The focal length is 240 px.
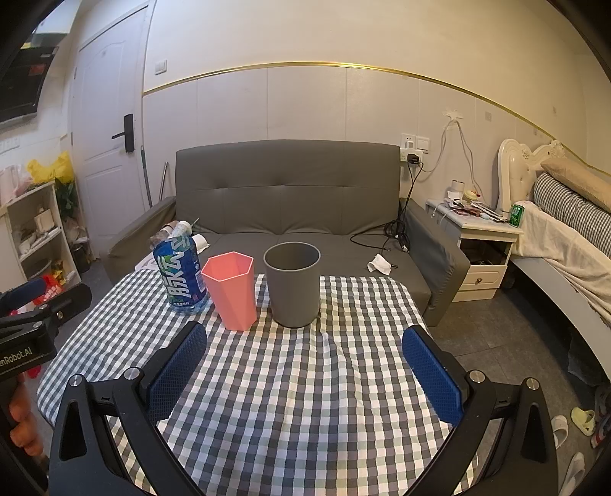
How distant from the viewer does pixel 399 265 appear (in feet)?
2.806

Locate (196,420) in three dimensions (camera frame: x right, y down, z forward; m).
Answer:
(-0.113, 0.171, 0.181)

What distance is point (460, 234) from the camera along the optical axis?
887 millimetres

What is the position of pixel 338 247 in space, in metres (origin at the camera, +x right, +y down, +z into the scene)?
(0.142, -0.039, 0.995)

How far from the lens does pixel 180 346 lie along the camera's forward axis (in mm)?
78

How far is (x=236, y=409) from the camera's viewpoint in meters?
0.202

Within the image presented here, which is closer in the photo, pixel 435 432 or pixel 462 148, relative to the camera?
pixel 435 432

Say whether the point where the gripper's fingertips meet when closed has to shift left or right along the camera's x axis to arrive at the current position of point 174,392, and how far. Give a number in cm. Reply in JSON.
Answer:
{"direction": "left", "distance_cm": 5.0}

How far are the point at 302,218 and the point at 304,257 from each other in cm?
80.5

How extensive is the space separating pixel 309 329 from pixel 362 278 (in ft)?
0.525

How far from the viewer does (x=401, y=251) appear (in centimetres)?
95.2

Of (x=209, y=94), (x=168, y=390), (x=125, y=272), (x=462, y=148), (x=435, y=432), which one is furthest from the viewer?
(x=462, y=148)

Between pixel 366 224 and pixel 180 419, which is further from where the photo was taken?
pixel 366 224

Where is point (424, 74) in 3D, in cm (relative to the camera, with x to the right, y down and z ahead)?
(62.6, -95.8, 84.7)

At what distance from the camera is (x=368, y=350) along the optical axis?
277 mm

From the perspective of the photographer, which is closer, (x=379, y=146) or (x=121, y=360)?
(x=121, y=360)

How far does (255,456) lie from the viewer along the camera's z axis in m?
0.153

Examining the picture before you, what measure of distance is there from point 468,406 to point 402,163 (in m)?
1.232

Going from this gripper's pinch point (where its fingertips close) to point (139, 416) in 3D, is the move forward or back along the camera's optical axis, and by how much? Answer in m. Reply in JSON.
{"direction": "back", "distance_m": 0.088}

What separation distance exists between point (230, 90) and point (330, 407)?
132.1cm

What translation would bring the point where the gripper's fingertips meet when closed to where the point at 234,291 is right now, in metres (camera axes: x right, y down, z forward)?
(-0.086, 0.005, 0.141)

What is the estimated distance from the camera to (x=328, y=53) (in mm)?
847

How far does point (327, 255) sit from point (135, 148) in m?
1.332

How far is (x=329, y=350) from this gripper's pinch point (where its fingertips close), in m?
0.172

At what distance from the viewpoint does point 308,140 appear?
3.275ft

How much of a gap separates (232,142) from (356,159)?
0.637 metres

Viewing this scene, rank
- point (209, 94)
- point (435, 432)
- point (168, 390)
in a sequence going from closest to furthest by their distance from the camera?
point (168, 390)
point (435, 432)
point (209, 94)
